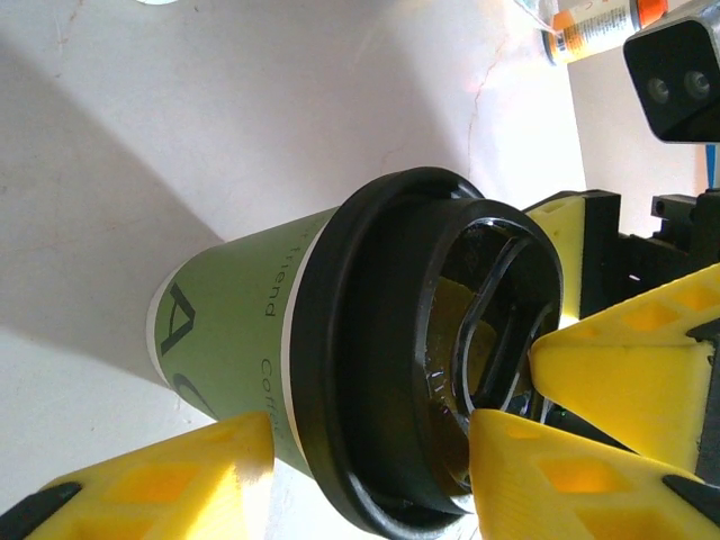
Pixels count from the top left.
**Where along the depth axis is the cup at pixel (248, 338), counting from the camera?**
It's roughly 10.1 centimeters from the lens.

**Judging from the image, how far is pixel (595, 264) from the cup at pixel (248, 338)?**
Around 16.6 centimeters, point to point.

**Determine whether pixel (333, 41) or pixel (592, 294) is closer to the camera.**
Closer: pixel (592, 294)

